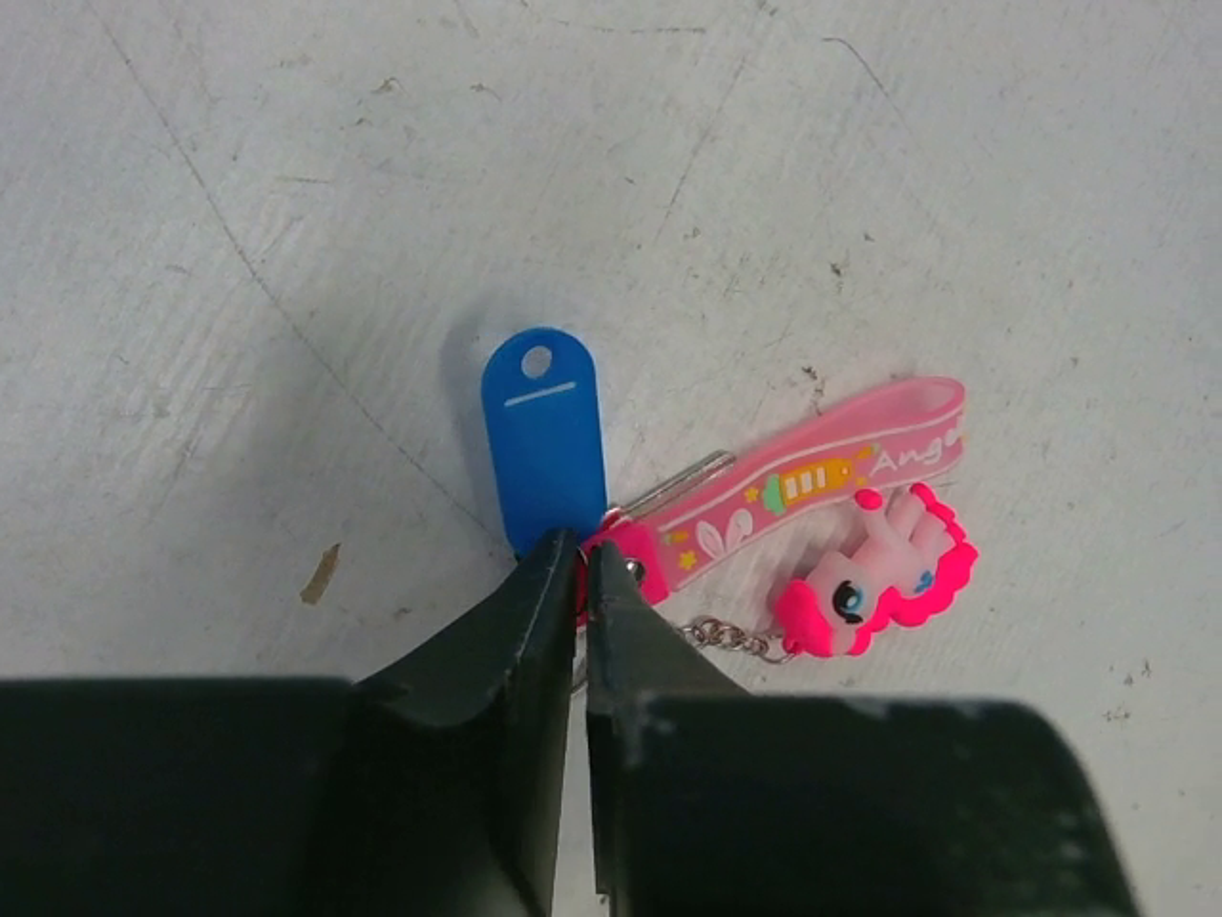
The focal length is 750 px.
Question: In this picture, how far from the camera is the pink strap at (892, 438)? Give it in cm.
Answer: That's 16.7 cm.

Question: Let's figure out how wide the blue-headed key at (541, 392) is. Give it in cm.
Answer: Roughly 2.1 cm.

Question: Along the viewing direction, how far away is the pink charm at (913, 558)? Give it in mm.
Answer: Estimated at 173 mm.

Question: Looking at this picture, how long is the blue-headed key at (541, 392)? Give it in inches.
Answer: Somewhere around 1.5 in.

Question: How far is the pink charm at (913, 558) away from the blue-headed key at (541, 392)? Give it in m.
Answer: I get 0.095 m.

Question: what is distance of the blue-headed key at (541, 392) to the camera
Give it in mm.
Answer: Its depth is about 141 mm.

